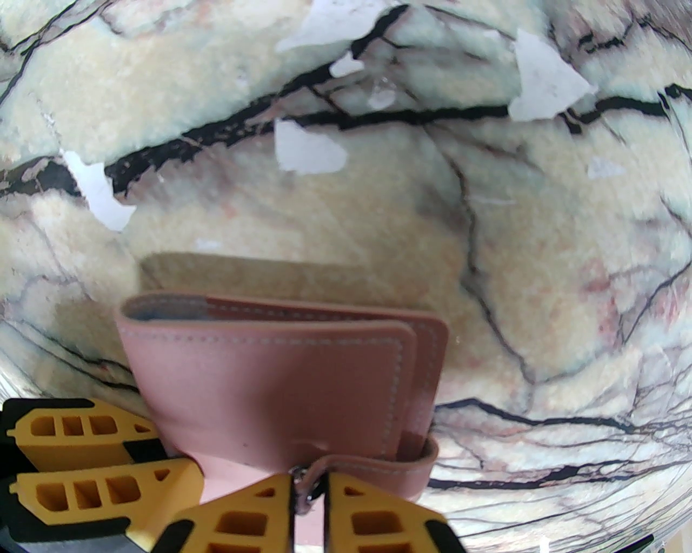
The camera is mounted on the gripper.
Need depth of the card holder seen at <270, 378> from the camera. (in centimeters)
8.0 cm
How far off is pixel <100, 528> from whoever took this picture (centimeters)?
6.2 cm
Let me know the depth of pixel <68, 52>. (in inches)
2.6 in
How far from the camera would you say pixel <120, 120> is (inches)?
2.9 in
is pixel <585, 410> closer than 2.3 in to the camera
no
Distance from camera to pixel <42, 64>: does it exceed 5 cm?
yes
